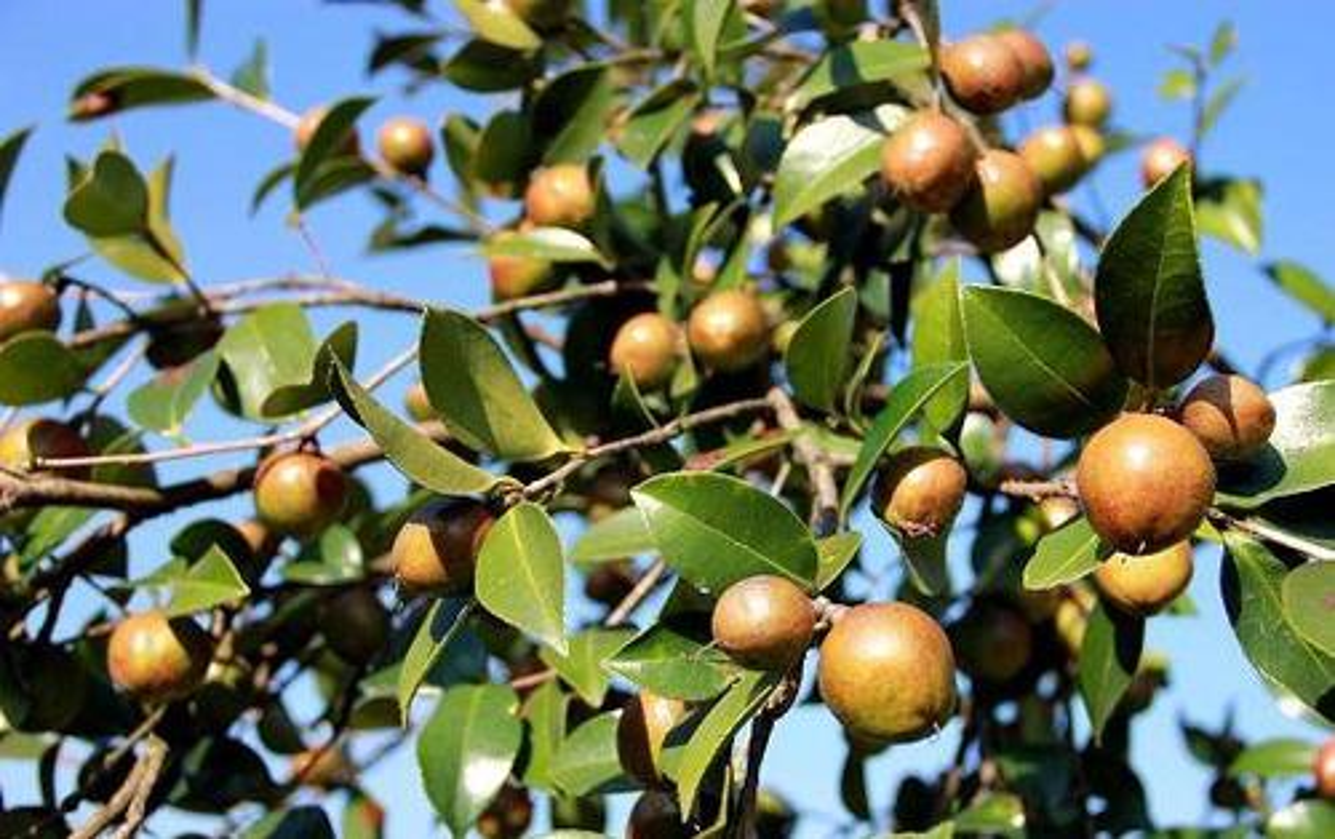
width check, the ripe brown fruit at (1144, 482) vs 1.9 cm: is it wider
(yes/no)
yes

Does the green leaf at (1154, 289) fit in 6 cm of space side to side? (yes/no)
yes

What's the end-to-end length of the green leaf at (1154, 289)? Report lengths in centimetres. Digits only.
5.4

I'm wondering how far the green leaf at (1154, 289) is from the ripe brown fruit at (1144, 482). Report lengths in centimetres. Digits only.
5.4

